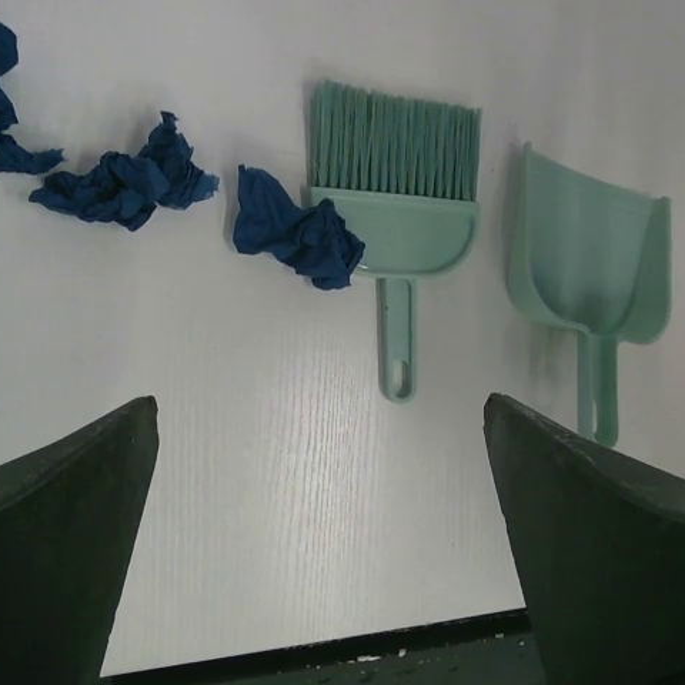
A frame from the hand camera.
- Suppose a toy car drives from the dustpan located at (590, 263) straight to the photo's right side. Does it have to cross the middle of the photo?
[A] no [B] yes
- A
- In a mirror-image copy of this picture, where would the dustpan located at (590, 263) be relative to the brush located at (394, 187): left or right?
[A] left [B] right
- A
